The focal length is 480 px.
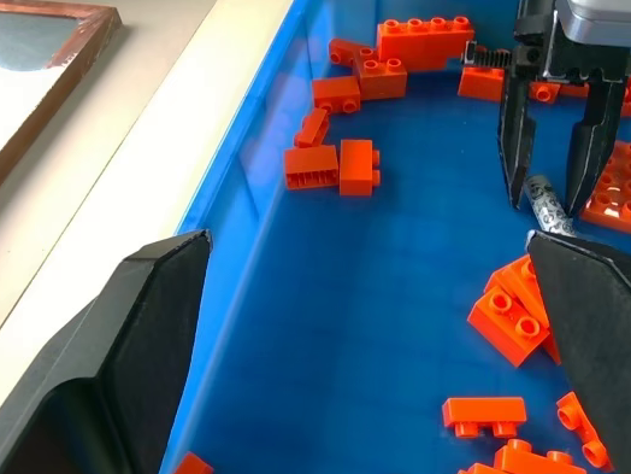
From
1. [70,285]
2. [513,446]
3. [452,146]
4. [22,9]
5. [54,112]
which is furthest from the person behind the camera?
[22,9]

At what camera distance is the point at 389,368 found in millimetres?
200

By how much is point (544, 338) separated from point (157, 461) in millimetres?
161

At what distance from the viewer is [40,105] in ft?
0.964

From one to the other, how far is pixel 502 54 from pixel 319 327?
0.157 m

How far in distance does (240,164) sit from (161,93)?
14.4 cm

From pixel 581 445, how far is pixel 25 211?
0.289 meters

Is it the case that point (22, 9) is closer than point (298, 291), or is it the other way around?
point (298, 291)

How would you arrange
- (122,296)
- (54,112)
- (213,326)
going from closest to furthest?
(122,296) < (213,326) < (54,112)

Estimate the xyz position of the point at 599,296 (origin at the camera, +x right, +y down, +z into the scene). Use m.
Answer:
(0.044, 0.009, 0.072)

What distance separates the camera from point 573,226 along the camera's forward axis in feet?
0.761

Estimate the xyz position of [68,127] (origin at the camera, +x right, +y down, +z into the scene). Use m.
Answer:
(-0.155, -0.069, 0.298)

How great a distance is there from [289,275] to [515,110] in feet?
0.439

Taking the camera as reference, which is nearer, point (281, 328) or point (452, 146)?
point (281, 328)

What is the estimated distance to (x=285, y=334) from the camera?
0.693 feet

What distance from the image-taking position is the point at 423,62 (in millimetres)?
290

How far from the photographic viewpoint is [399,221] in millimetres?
240

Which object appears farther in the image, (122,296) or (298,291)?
(298,291)

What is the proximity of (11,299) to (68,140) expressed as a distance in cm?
10.8

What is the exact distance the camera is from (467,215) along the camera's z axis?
0.787ft

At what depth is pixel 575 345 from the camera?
7.9 cm

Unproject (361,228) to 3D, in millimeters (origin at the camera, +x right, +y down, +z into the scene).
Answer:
(23, -4, 239)

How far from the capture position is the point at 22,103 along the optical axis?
0.955ft
